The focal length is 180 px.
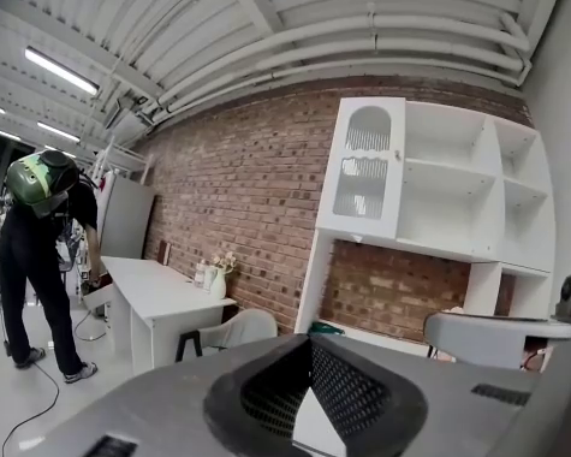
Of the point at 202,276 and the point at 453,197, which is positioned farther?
the point at 202,276

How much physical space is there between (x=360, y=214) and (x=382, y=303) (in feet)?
1.690

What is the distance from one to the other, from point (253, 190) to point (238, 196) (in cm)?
13.8

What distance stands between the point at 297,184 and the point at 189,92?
1.920 metres

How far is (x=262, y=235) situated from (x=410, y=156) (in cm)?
100.2

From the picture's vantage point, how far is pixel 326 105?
3.887 feet

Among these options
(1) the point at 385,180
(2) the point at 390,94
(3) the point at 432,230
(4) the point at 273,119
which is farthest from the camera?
(4) the point at 273,119

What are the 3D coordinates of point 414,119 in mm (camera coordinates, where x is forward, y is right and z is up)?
(689, 608, 549)

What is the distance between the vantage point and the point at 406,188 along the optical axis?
30.57 inches

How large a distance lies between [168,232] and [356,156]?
6.250ft

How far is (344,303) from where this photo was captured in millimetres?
892

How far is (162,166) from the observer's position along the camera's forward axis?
2.155 metres

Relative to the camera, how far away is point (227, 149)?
1.558 m

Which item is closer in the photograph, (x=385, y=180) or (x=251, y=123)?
(x=385, y=180)

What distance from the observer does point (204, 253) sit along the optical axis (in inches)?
57.28

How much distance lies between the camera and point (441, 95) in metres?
0.807

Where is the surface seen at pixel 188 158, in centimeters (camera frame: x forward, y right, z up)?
(186.7, -108.1, 77.8)

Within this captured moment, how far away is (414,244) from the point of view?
21.25 inches

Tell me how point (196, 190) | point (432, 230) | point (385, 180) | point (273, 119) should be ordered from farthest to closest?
1. point (196, 190)
2. point (273, 119)
3. point (432, 230)
4. point (385, 180)

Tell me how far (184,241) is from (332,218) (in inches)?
58.22

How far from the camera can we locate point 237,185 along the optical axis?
1.407 m

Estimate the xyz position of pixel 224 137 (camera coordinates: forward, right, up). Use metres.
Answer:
(1.629, -0.593, 0.863)

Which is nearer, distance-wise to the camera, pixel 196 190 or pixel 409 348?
pixel 409 348
